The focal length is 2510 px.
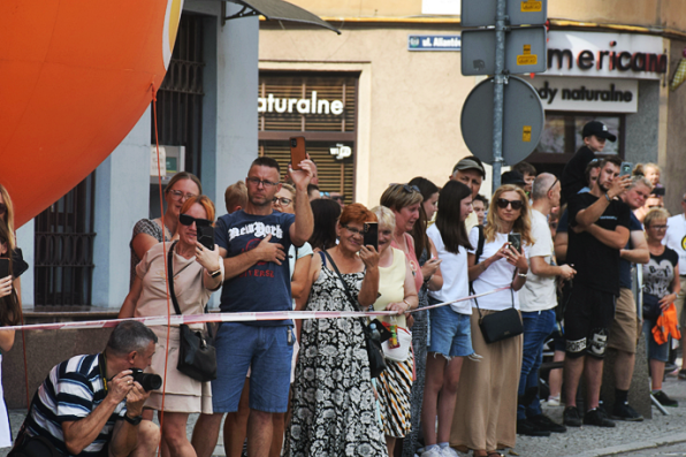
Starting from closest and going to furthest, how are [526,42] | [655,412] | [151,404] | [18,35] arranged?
1. [18,35]
2. [151,404]
3. [526,42]
4. [655,412]

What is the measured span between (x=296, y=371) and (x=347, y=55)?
22.3m

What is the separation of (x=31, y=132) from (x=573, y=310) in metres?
10.7

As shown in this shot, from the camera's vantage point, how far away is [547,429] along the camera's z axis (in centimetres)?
1992

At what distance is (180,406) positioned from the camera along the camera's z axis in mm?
12660

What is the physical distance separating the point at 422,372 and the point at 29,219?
502cm

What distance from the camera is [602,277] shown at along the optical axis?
20.6m

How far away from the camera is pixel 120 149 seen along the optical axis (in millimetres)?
21561

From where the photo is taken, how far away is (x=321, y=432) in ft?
47.2

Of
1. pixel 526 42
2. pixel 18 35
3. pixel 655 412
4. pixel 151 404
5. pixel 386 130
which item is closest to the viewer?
pixel 18 35

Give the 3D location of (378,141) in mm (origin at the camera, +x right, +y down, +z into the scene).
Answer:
(513, -1278, 36636)

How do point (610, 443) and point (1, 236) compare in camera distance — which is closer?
point (1, 236)

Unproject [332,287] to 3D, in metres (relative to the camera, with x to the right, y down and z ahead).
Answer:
(-0.06, 0.34, 14.57)

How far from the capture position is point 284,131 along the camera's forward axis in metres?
37.0

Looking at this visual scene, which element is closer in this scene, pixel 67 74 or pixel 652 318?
pixel 67 74

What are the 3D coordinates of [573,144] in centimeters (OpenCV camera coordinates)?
(352, -128, 3822)

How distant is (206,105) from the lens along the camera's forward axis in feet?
78.7

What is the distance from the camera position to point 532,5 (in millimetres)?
18479

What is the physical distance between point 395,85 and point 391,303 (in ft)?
70.6

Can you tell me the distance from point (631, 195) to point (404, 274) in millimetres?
5924

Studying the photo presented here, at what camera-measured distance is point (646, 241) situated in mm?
22443

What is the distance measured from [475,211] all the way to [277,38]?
53.2ft

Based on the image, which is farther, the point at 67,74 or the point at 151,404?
the point at 151,404
